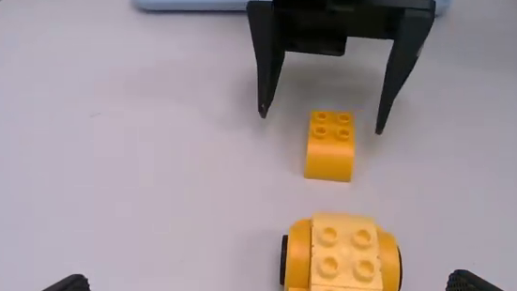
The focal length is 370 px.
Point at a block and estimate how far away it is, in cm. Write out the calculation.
Location: (329, 146)
Opposite edges: (307, 143), (355, 147)
Apparent size = sqrt((355 - 307)^2 + (147 - 143)^2) = 48 px
Actual size ≈ 3.2 cm
Distance from the camera = focal length * actual size / apparent size = 370 * 3.2 / 48 = 24.7 cm
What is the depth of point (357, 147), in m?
0.276
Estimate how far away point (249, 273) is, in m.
0.208
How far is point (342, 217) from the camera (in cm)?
18.9
